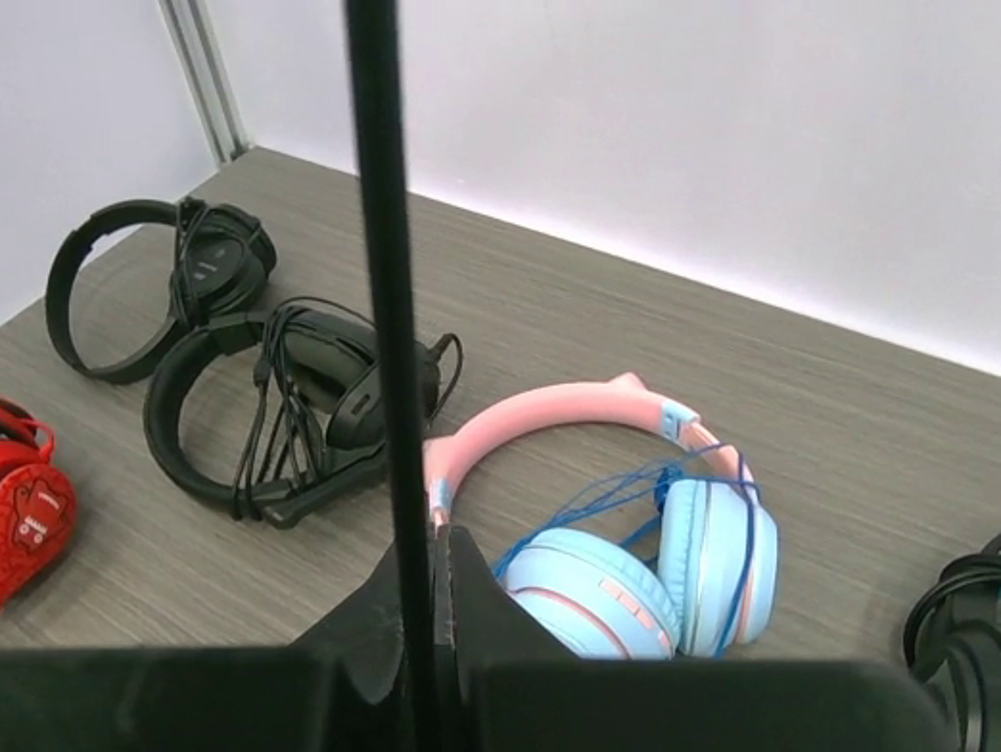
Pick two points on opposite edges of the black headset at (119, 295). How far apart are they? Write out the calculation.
True span ≈ 17.7 cm
Edges: (52, 341), (245, 212)
Apparent span = √((245 − 52)² + (341 − 212)²) = 232 px
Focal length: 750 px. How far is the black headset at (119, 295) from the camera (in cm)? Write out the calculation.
Distance from the camera = focal length × true span ÷ apparent span = 750 × 17.7 ÷ 232 = 57.2 cm
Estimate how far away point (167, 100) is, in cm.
73.1
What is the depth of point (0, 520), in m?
0.409
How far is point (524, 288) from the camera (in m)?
0.592
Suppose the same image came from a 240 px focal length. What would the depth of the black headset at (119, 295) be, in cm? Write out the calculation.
Distance from the camera = focal length × true span ÷ apparent span = 240 × 17.7 ÷ 232 = 18.3 cm
